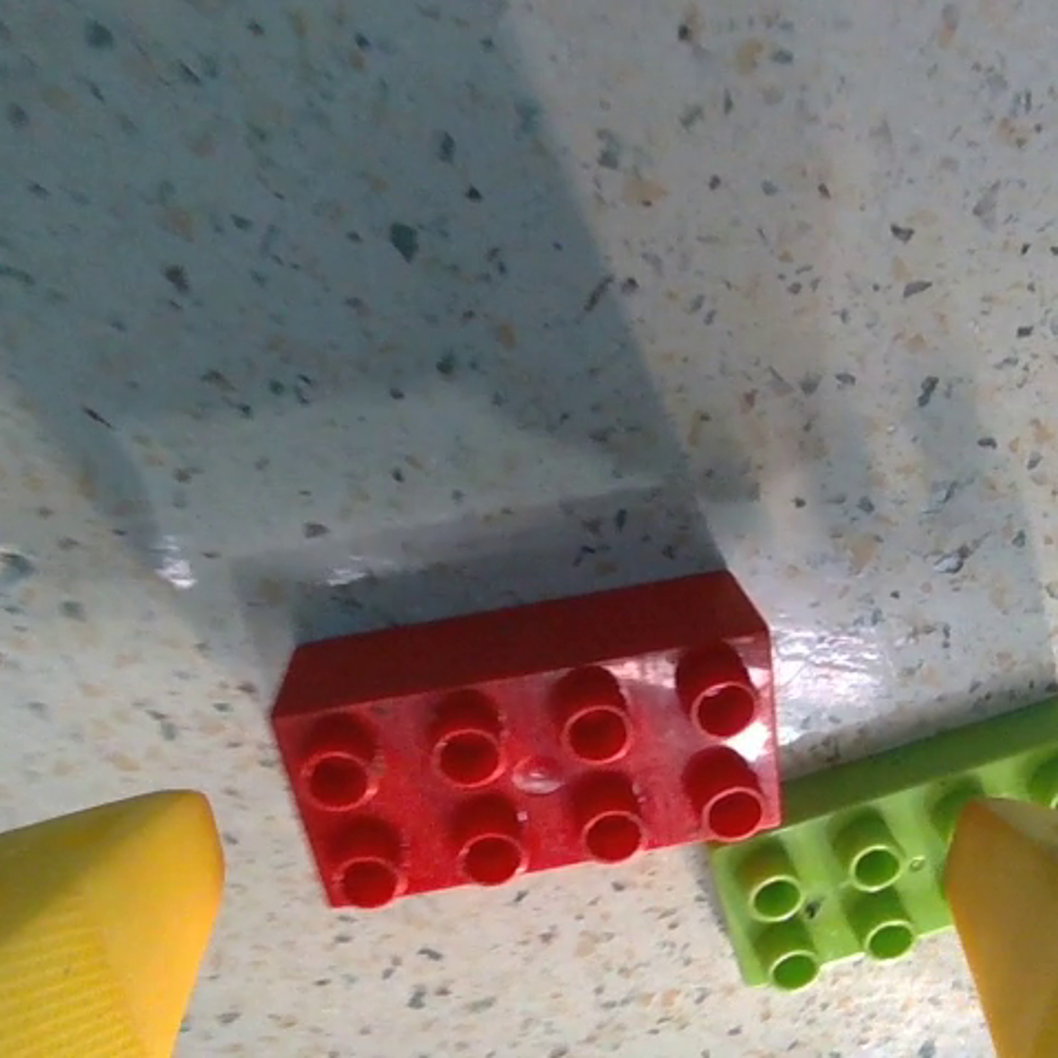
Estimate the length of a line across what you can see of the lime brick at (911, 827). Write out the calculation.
Real span ~ 3.1 cm
Opposite edges: (888, 753), (945, 931)
Apparent span = sqrt((945 - 888)**2 + (931 - 753)**2) = 187 px
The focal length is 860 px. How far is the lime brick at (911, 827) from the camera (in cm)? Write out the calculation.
Depth = focal length * real span / apparent span = 860 * 3.1 / 187 = 14.3 cm
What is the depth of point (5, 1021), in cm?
6.1
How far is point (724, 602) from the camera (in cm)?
11.7
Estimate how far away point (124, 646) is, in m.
0.119
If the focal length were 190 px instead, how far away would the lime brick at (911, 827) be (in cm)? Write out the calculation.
Depth = focal length * real span / apparent span = 190 * 3.1 / 187 = 3.1 cm
